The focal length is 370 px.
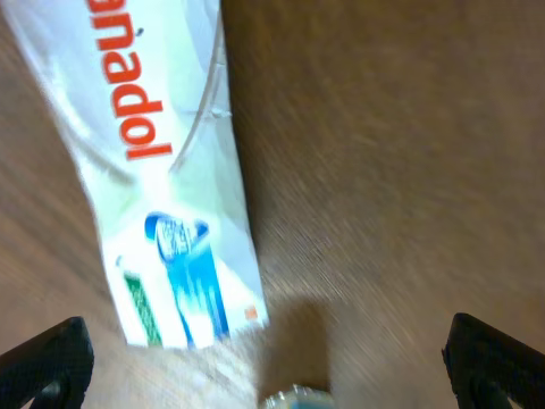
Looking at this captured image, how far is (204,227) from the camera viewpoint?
10.7cm

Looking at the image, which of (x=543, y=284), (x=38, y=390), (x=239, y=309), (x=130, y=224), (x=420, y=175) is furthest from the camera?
(x=543, y=284)

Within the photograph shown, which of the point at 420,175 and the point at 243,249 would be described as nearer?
the point at 243,249

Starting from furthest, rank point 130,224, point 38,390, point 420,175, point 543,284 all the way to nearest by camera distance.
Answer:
point 543,284, point 420,175, point 130,224, point 38,390

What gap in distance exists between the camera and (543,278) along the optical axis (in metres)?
0.184

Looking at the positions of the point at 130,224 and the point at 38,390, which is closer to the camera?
the point at 38,390

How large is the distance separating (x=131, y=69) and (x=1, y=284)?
0.109 m

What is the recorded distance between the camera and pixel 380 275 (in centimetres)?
16.8

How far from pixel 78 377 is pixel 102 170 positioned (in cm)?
5.2

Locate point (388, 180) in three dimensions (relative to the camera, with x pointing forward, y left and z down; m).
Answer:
(0.149, -0.047, -0.010)

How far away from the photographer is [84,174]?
0.319 ft

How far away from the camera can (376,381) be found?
0.195m

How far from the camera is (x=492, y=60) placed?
0.136m

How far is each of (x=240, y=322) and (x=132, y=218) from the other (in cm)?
5.1

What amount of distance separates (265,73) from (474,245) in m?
0.123

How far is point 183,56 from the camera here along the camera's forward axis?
0.294 feet

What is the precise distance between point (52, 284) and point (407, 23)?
0.164m

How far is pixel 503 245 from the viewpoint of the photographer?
0.564 ft

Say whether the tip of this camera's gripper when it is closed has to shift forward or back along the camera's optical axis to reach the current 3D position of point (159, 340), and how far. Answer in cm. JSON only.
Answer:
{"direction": "forward", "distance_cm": 2.7}

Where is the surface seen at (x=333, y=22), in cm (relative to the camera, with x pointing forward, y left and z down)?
(12.3, -2.0, -6.1)

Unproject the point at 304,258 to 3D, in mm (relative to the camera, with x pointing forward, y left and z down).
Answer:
(157, -14, 23)

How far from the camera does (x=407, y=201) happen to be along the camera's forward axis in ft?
0.507

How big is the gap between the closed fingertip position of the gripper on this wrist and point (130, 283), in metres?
0.047

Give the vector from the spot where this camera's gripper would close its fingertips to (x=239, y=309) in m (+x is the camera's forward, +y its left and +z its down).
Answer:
(0.029, 0.010, 0.001)

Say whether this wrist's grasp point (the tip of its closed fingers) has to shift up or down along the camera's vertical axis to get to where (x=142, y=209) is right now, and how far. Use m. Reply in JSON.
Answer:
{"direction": "up", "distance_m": 0.033}

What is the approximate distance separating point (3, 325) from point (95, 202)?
0.093 meters
